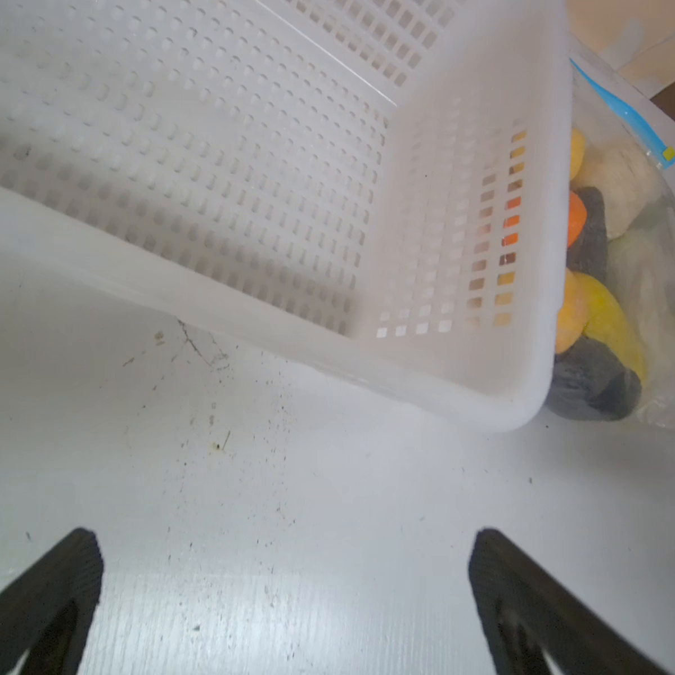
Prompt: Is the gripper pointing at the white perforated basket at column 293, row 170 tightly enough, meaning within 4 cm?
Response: No.

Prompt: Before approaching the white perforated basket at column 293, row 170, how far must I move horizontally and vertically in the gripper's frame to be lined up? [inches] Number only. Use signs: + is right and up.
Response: (0.3, 2.7)

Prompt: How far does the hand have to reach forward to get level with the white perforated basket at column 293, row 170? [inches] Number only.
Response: 8.0

